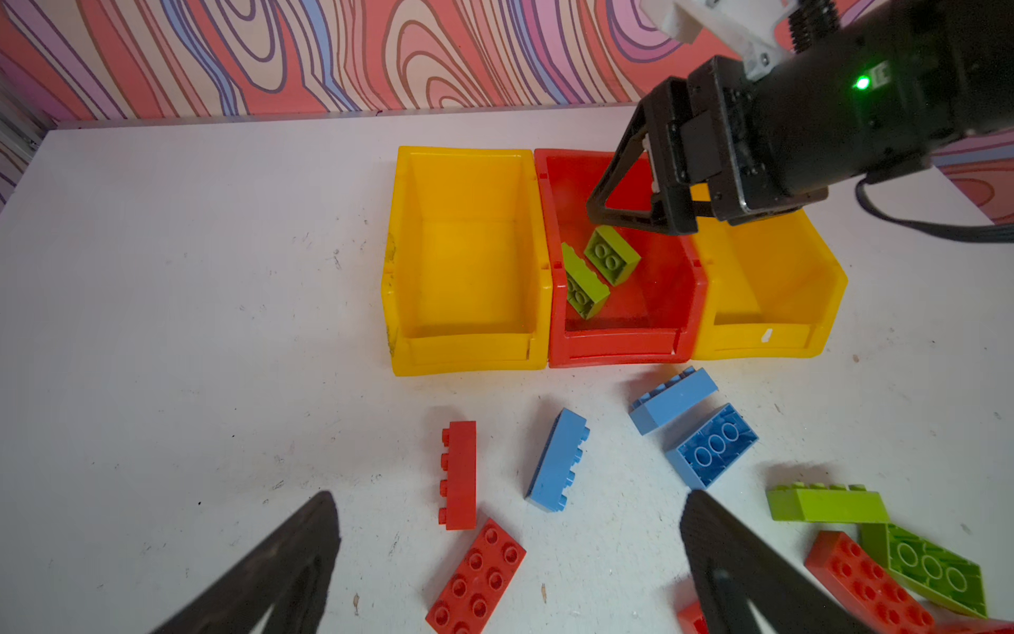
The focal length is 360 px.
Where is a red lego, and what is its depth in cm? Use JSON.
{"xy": [462, 608], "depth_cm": 21.9}
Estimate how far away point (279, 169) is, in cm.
39.5
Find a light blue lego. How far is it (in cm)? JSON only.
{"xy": [561, 454], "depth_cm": 25.2}
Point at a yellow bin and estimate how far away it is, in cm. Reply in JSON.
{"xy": [466, 287], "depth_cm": 34.1}
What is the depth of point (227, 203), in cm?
36.8
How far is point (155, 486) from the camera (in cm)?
24.9
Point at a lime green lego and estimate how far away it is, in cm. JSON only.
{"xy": [610, 254], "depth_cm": 33.5}
